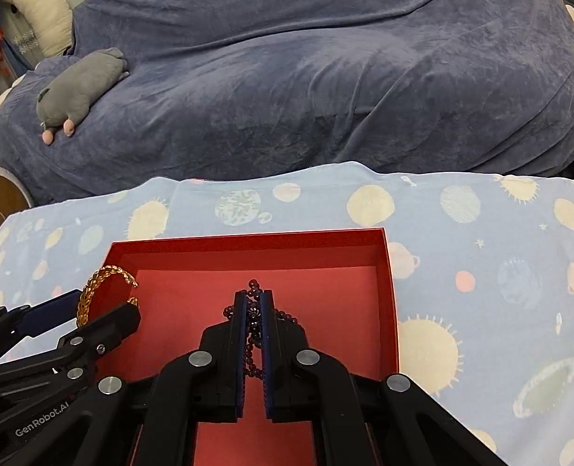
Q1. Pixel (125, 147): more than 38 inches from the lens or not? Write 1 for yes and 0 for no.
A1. 0

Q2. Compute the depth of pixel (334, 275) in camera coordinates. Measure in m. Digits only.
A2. 0.236

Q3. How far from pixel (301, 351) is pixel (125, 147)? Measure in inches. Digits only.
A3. 33.8

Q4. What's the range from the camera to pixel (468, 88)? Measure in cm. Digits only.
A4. 54.5

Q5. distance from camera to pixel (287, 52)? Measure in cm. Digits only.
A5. 67.6

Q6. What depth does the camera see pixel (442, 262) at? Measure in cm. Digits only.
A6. 22.6

